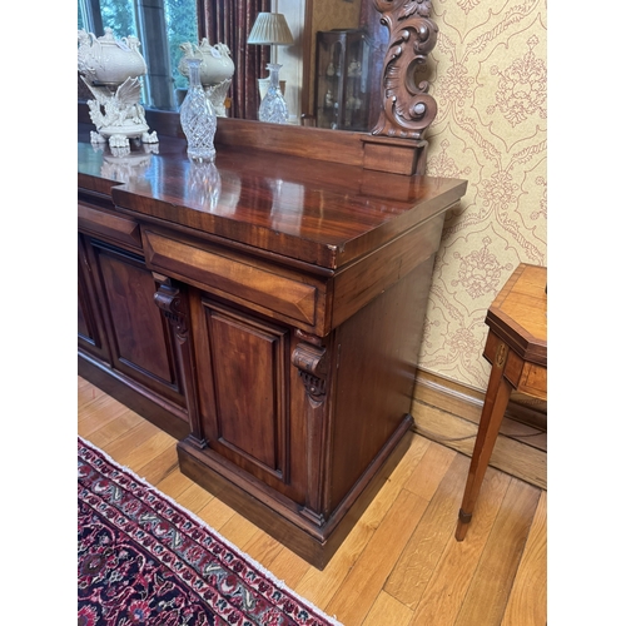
> Let's figure out how wide the white ceramic urn at (109,58) is. In m, please.
0.24 m
> I need the width of the carved scroll ornament at (312,371). In m, please.
0.07 m
> The white ceramic urn at (109,58) and the side table at (508,366): which is further from the camera?
the white ceramic urn
